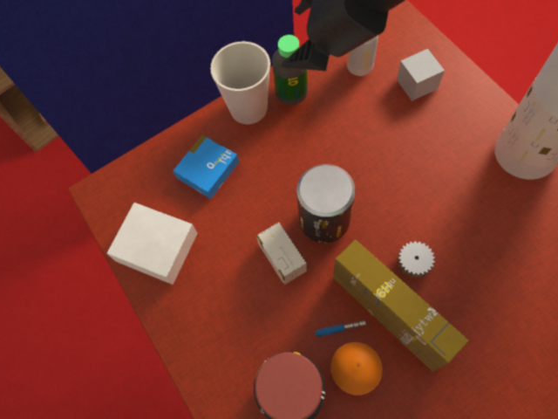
The box at pixel x=282, y=253 and the cup at pixel x=240, y=74: which of them is farther from the lens?
A: the box B: the cup
Answer: B
How far do you reckon the box at pixel x=282, y=253 is from the can at pixel x=325, y=202?
A: 22.0 centimeters B: 10.1 centimeters C: 4.7 centimeters
Answer: B
Can you tell how far the can at pixel x=325, y=202 is from the camera?
A: 67.5 centimeters B: 99.2 centimeters
Answer: A
Report the depth value at pixel x=71, y=257.
A: 171.4 centimeters B: 80.9 centimeters C: 363.5 centimeters
Answer: A
Need depth of pixel x=358, y=358 from the camera.
A: 97.6 centimeters B: 29.0 centimeters C: 65.1 centimeters D: 43.4 centimeters
Answer: C
I wonder if pixel x=357, y=362 is further away from the camera than pixel x=290, y=122.
A: Yes B: No
Answer: B
